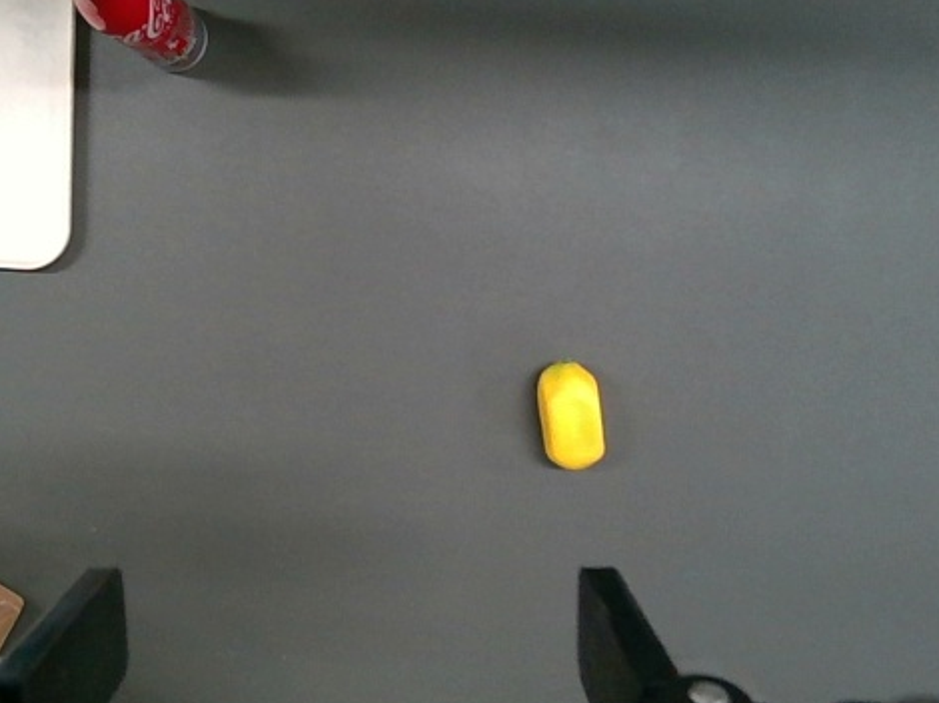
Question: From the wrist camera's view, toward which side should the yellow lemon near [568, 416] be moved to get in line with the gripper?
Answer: left

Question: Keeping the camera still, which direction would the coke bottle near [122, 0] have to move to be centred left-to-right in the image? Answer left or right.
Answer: right

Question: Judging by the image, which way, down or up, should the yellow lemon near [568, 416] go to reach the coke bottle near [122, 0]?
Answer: up

